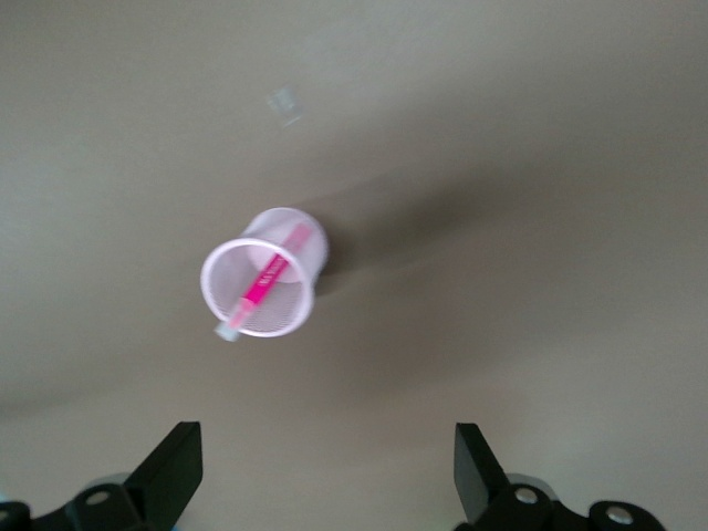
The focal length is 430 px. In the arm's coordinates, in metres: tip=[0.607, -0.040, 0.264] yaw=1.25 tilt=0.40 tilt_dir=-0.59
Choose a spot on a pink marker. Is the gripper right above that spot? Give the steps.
Pink marker: at (267, 273)
Going straight down, the gripper lands at: (377, 205)
Error right in the image ≈ -0.093 m
Error up in the image ≈ -0.044 m
Image right, in the arm's axes = (cos(yaw), sin(yaw)) = (cos(1.25), sin(1.25)) = (0.315, 0.949)
Image up, in the arm's axes = (-sin(yaw), cos(yaw)) = (-0.949, 0.315)
Move = error right × image right + error up × image up = -0.093 × (0.315, 0.949) + (-0.044) × (-0.949, 0.315) = (0.012, -0.102) m
Target = tip + move = (0.607, -0.040) + (0.012, -0.102) = (0.619, -0.142) m
Length of the move = √(0.012² + (-0.102)²) = 0.103 m
Lined up (within 0.02 m)? 0.103 ≥ 0.02, so no
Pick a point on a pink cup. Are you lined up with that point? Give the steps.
Pink cup: at (290, 325)
Going straight down, the gripper lands at: (377, 205)
Error right in the image ≈ -0.067 m
Error up in the image ≈ -0.076 m
Image right, in the arm's axes = (cos(yaw), sin(yaw)) = (cos(1.25), sin(1.25)) = (0.315, 0.949)
Image up, in the arm's axes = (-sin(yaw), cos(yaw)) = (-0.949, 0.315)
Move = error right × image right + error up × image up = -0.067 × (0.315, 0.949) + (-0.076) × (-0.949, 0.315) = (0.051, -0.088) m
Target = tip + move = (0.607, -0.040) + (0.051, -0.088) = (0.658, -0.128) m
Length of the move = √(0.051² + (-0.088)²) = 0.102 m
Lined up (within 0.02 m)? 0.102 ≥ 0.02, so no
